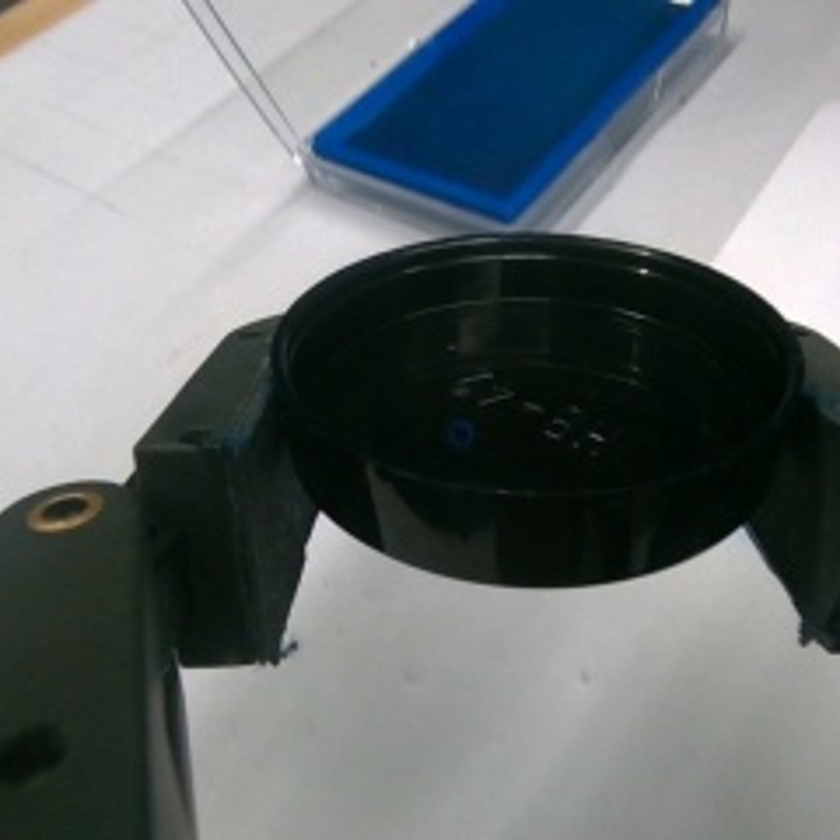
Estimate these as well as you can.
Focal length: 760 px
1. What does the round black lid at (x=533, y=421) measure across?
5.5 centimetres
